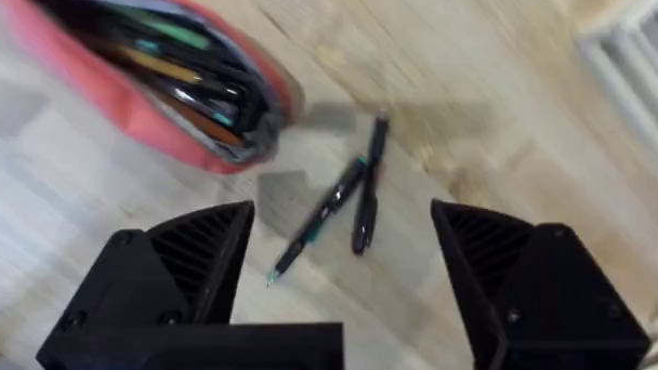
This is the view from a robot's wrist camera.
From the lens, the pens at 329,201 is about 14.0 in away.
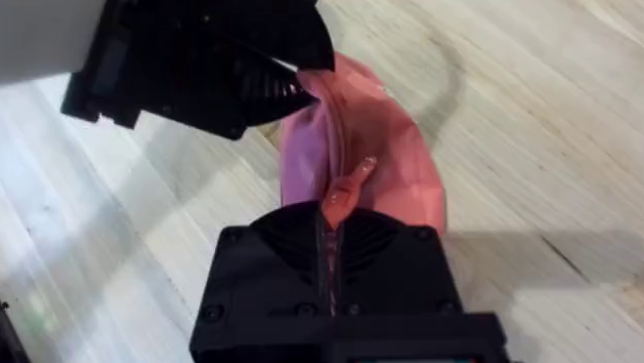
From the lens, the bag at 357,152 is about 8.3 in away.
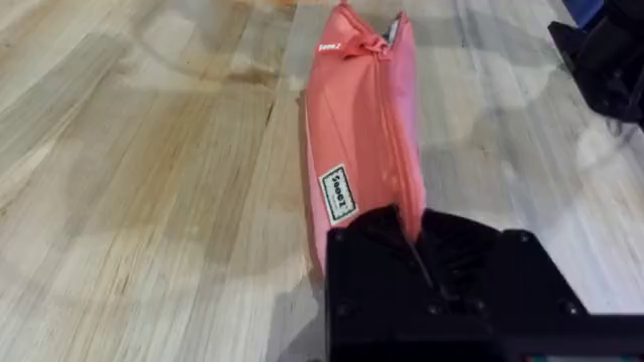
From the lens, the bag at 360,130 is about 9.2 in away.
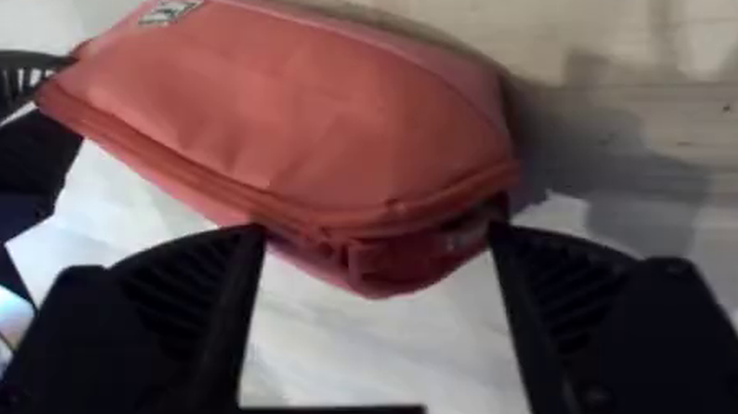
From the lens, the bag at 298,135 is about 8.2 in away.
